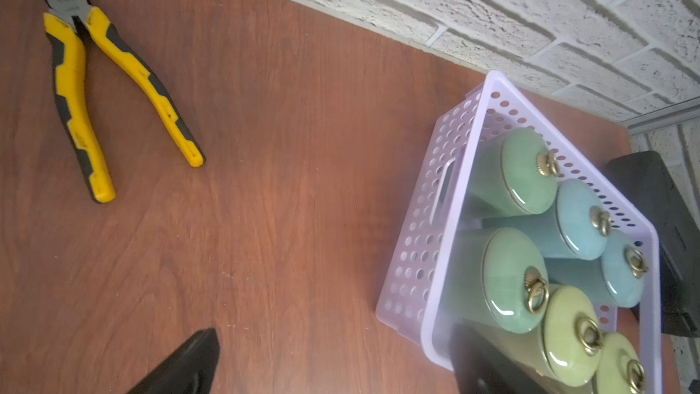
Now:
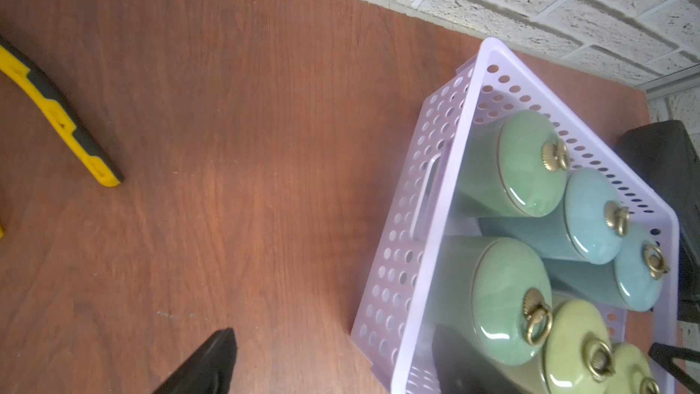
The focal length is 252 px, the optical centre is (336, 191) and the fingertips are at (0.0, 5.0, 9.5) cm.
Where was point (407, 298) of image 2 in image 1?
[430, 270]
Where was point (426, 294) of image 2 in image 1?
[445, 267]
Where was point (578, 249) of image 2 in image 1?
[570, 246]
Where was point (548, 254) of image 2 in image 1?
[545, 253]
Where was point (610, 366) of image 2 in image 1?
[598, 340]
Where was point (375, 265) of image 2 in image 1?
[397, 251]
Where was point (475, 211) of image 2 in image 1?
[483, 211]
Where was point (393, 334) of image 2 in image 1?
[417, 300]
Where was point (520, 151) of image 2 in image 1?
[520, 160]
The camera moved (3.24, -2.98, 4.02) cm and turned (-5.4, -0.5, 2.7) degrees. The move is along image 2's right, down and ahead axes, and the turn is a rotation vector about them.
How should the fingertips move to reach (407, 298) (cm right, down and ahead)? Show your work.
In image 1: (430, 270)
Lens distortion: small
With the camera's turn undone = (430, 270) rotated by (5.4, 0.5, -2.7) degrees = (433, 240)
Parallax in y = 240 - 298 = -58 px
Pixels from centre = 240 - 191 = 49 px
Depth = (focal length * move down - pixels from centre * move ahead) / parallax = (252 * (-2.98) - 49 * 4.02) / (-58) = (-750.96 - 196.98) / (-58) = -947.94 / (-58) = 16.3 cm
Right of the camera ≈ 4.6 cm
Down from the camera ≈ 6.5 cm
From the fingertips = (right, down, depth) - fingertips = (4.6, 6.5, 16.3) - (0.0, 5.0, 9.5) = (4.6, 1.5, 6.8) cm
If I closed now, would that point be between the fingertips? no
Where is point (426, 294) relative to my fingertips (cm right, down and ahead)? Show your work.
In image 1: (445, 267)
Lens distortion: small
With the camera's turn undone = (445, 267) rotated by (5.4, 0.5, -2.7) degrees = (448, 237)
Parallax in y = 237 - 294 = -57 px
Pixels from centre = 237 - 191 = 46 px
Depth = (focal length * move down - pixels from centre * move ahead) / parallax = (252 * (-2.98) - 46 * 4.02) / (-57) = (-750.96 - 184.92) / (-57) = -935.88 / (-57) = 16.4 cm
Right of the camera ≈ 5.8 cm
Down from the camera ≈ 6.3 cm
From the fingertips = (right, down, depth) - fingertips = (5.8, 6.3, 16.4) - (0.0, 5.0, 9.5) = (5.8, 1.3, 6.9) cm
If I closed now, would that point be between the fingertips? no
